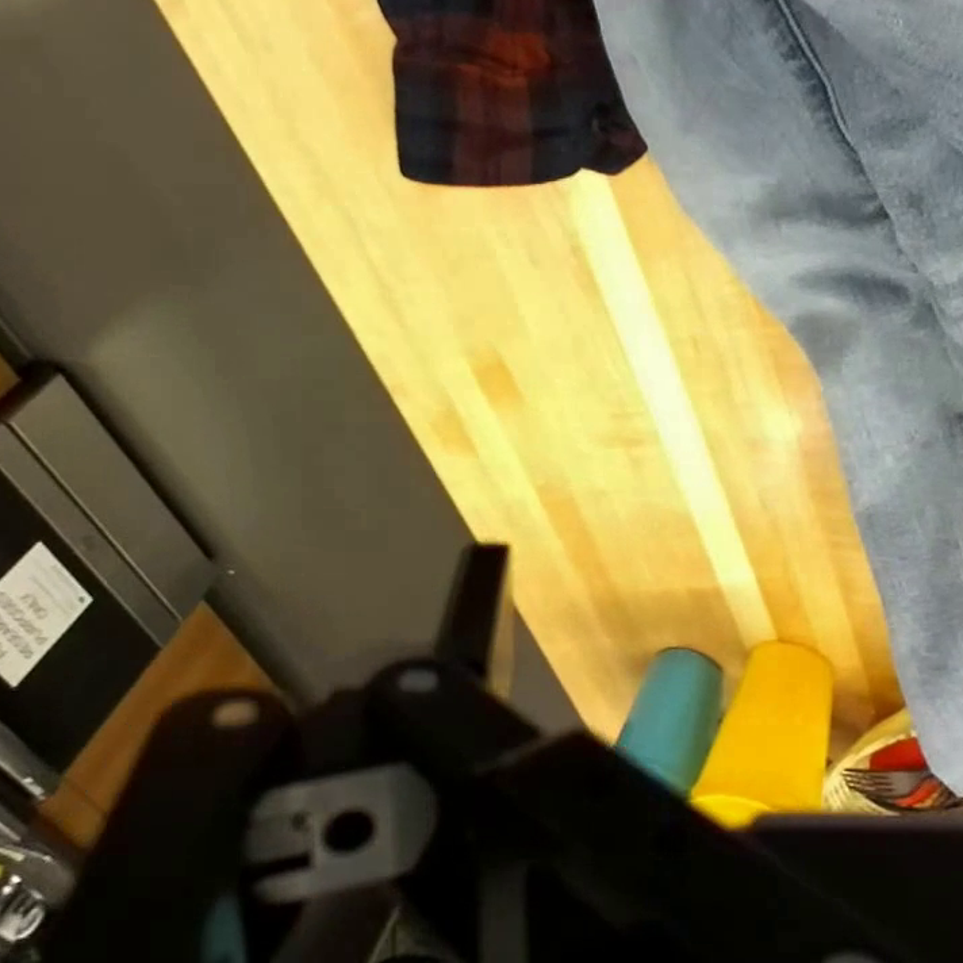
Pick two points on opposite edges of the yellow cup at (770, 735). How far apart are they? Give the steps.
Real size: about 7.2 cm
Edge pixels: (718, 731), (828, 740)
Apparent size = sqrt((828 - 718)^2 + (740 - 731)^2) = 110 px
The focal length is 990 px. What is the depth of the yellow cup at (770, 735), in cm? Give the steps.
Distance from the camera = focal length * real size / apparent size = 990 * 7.2 / 110 = 64.8 cm
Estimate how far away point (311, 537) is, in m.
2.696
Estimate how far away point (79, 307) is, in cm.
232.5
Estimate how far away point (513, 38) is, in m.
0.407
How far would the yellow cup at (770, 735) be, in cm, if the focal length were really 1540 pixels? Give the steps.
Distance from the camera = focal length * real size / apparent size = 1540 * 7.2 / 110 = 100.8 cm
